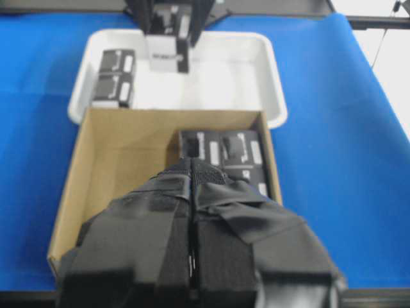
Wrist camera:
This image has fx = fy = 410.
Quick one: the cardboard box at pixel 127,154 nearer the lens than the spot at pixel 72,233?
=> no
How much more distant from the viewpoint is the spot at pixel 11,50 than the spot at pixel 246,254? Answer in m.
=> about 0.568 m
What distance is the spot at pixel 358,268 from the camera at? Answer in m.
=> about 0.451 m
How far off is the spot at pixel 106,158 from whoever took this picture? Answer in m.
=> about 0.526 m
